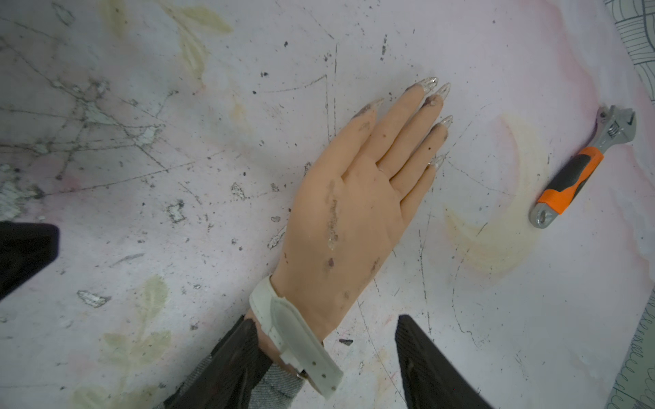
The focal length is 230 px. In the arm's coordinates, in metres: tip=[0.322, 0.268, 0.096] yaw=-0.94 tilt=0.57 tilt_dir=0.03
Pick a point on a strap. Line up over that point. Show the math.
Strap: at (285, 327)
Going straight down, the gripper lands at: (302, 294)
Offset right in the picture ≈ -0.012 m
Offset up in the picture ≈ -0.010 m
Picture right, in the arm's axes = (cos(yaw), sin(yaw)) = (cos(-0.94), sin(-0.94)) = (0.590, -0.808)
Picture up, in the arm's axes = (-sin(yaw), cos(yaw)) = (0.808, 0.590)
Move = offset right × picture right + offset up × picture up = -0.012 × (0.590, -0.808) + (-0.010) × (0.808, 0.590) = (-0.015, 0.004) m
Target = tip + move = (0.322, 0.268) + (-0.015, 0.004) = (0.307, 0.272) m
Length of the move = √((-0.015)² + 0.004²) = 0.016 m
Already lined up (within 0.02 m)? 0.016 < 0.02, so yes
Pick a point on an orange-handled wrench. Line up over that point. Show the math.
Orange-handled wrench: at (558, 193)
Going straight down, the gripper lands at: (302, 294)
Offset right in the picture ≈ 0.281 m
Offset up in the picture ≈ 0.057 m
Picture right, in the arm's axes = (cos(yaw), sin(yaw)) = (cos(-0.94), sin(-0.94)) = (0.590, -0.808)
Picture up, in the arm's axes = (-sin(yaw), cos(yaw)) = (0.808, 0.590)
Move = offset right × picture right + offset up × picture up = 0.281 × (0.590, -0.808) + 0.057 × (0.808, 0.590) = (0.212, -0.193) m
Target = tip + move = (0.322, 0.268) + (0.212, -0.193) = (0.534, 0.075) m
Length of the move = √(0.212² + (-0.193)²) = 0.287 m
Already lined up (within 0.02 m)? 0.287 ≥ 0.02, so no
